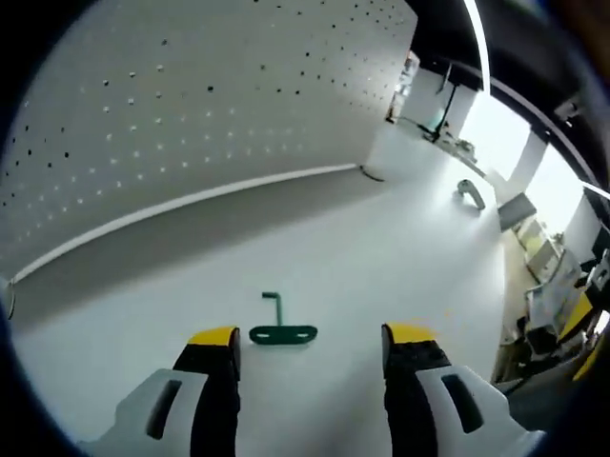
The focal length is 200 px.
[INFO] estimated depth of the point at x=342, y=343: 13.5 centimetres.
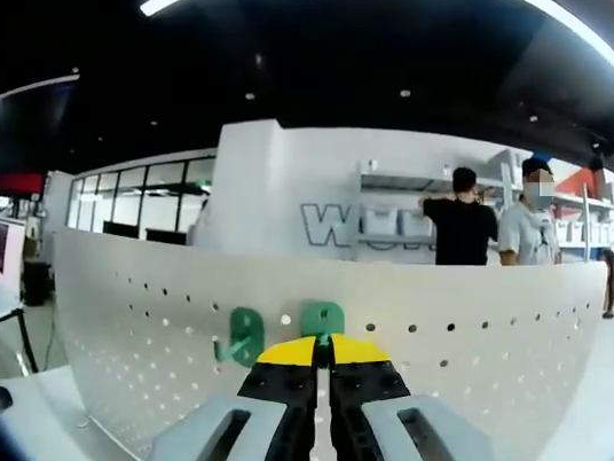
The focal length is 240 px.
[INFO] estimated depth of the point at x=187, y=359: 15.8 centimetres.
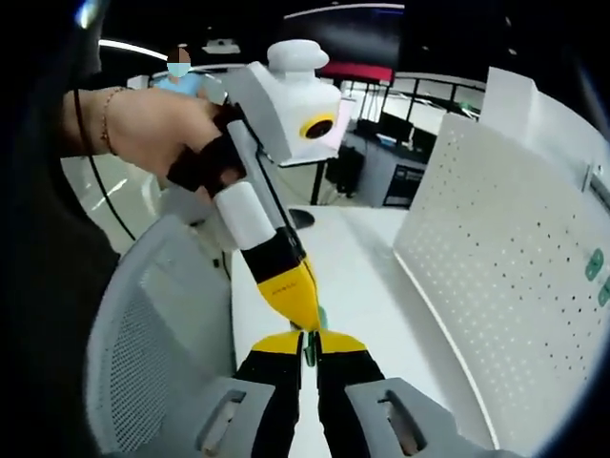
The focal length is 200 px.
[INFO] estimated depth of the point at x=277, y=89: 9.2 centimetres.
